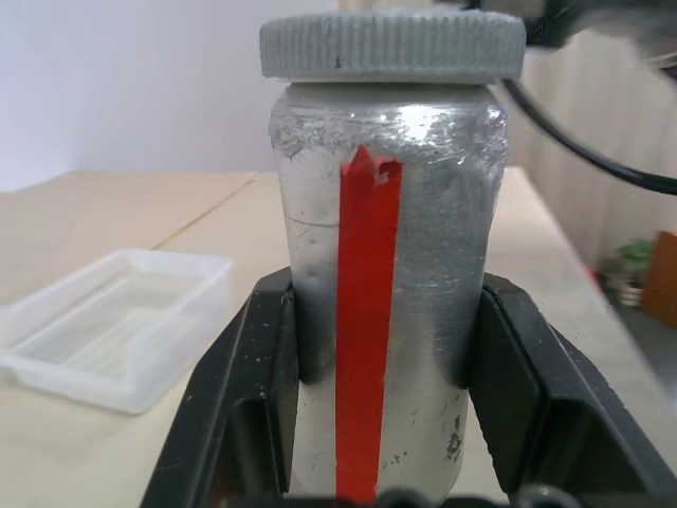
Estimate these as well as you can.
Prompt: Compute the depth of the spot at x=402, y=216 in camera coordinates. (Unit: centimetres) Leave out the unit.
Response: 6.6

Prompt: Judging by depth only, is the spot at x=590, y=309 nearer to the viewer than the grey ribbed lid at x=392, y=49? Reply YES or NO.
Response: NO.

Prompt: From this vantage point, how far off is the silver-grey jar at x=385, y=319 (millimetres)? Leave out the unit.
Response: 71

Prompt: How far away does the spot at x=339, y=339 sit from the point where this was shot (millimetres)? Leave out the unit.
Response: 73

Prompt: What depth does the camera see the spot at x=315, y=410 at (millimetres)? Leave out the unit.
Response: 91

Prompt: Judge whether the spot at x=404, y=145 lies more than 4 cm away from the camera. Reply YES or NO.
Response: YES.

